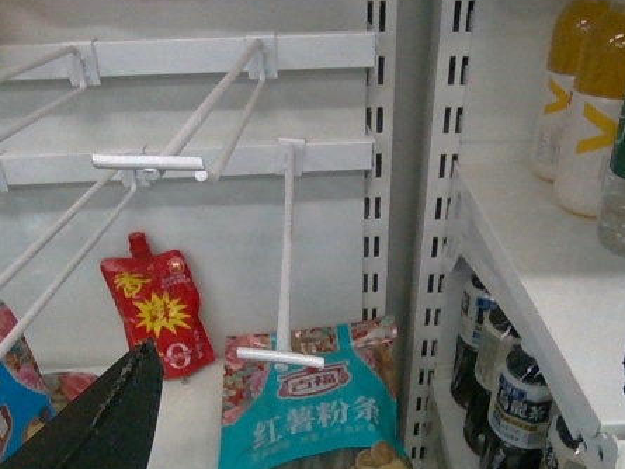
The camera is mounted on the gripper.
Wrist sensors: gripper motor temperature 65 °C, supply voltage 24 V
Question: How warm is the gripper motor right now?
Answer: The gripper motor is at 65 °C.

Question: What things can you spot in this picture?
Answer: White display hooks, red pouch, teal bags, bottles, shelves, dark gripper part

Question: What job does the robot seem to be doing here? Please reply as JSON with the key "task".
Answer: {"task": "handling packaged goods at a store display, possibly restocking the hooks"}

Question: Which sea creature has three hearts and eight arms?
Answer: An octopus

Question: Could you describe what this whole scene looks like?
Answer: It shows a white store-style display with empty metal hooks on the left and shelves of bottles on the right. Below the hooks are a red spouted pouch and colorful packaged bags. A dark, blurry shape, probably part of the gripper, pokes in at the lower left.

Question: Tell me how far into the scene the point at 319,458 sits, measured from the camera. I need it in mm.
Answer: 498mm.

